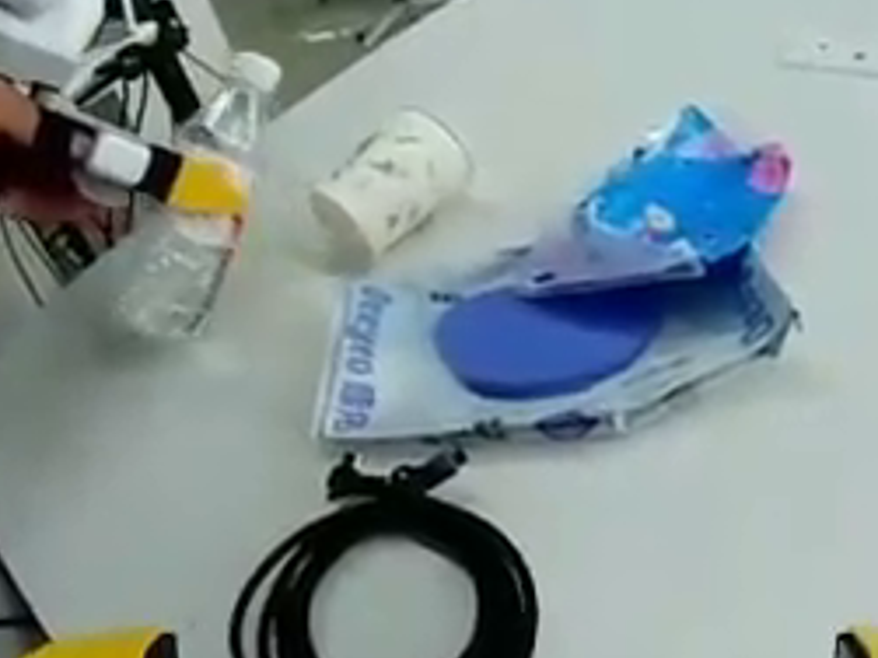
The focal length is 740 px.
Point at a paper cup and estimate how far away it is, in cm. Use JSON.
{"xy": [407, 173], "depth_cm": 40.8}
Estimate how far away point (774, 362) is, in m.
0.292
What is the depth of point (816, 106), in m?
0.436
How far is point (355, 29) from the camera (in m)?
3.453
